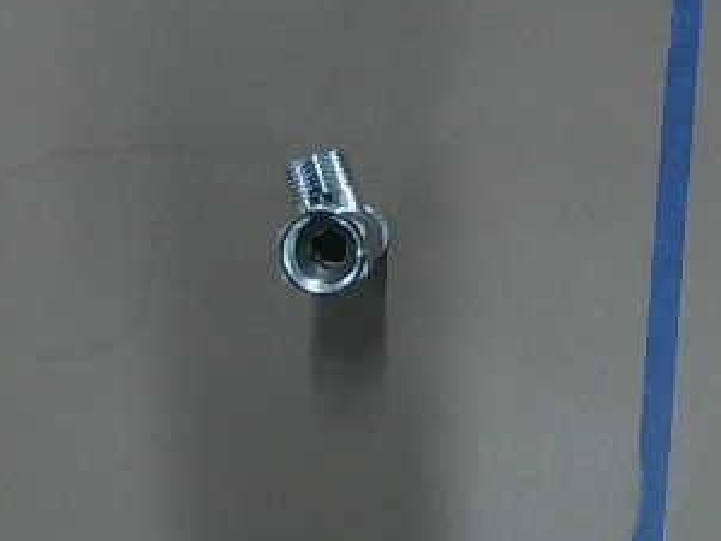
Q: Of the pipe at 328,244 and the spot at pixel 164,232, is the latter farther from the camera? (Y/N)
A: Y
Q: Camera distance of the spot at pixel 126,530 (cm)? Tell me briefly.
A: I'd estimate 39.8 cm.
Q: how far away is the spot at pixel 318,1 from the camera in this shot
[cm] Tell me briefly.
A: Looks like 36.6 cm.
